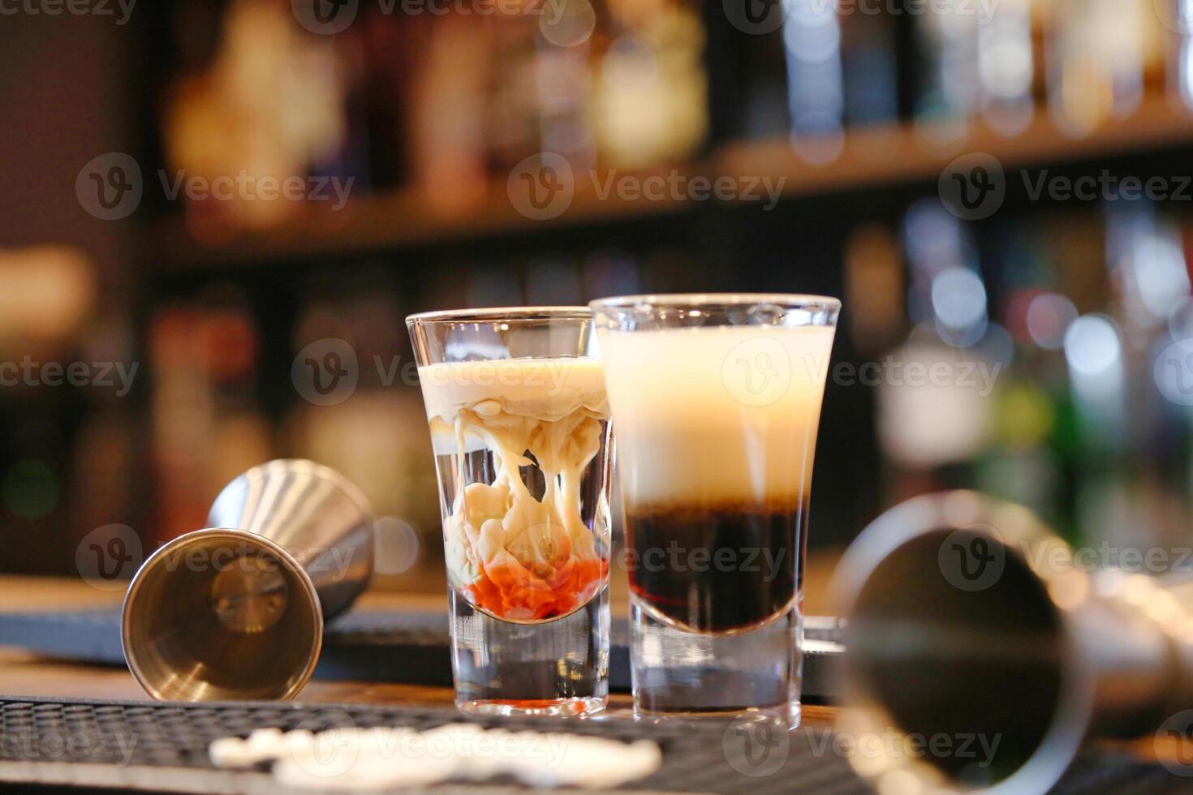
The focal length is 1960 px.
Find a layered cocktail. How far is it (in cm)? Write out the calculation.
Position in the image: (523, 504)
Opposite edges: (505, 311), (540, 711)
Size in pixels = √((540 − 505)² + (711 − 311)²) = 402 px
Actual size ≈ 9.8 cm
Distance from the camera = focal length × actual size / size in pixels = 1960 × 9.8 / 402 = 47.8 cm
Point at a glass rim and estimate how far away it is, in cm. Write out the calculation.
Position in the image: (720, 299)
Opposite edges: (588, 304), (839, 299)
Size in pixels = √((839 − 588)² + (304 − 299)²) = 251 px
Actual size ≈ 5.7 cm
Distance from the camera = focal length × actual size / size in pixels = 1960 × 5.7 / 251 = 44.5 cm
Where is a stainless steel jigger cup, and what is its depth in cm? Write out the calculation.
Position in the image: (251, 586)
Opposite edges: (146, 689), (353, 487)
Size in pixels = √((353 − 146)² + (689 − 487)²) = 289 px
Actual size ≈ 7.4 cm
Distance from the camera = focal length × actual size / size in pixels = 1960 × 7.4 / 289 = 50.2 cm
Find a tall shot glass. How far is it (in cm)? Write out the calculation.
Position in the image: (717, 492)
Opposite edges: (717, 294), (717, 709)
Size in pixels = 709 − 294 = 415 px
Actual size ≈ 9.5 cm
Distance from the camera = focal length × actual size / size in pixels = 1960 × 9.5 / 415 = 44.9 cm
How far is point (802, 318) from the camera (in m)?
0.45
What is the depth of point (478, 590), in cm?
47.6
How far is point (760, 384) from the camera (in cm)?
44.7
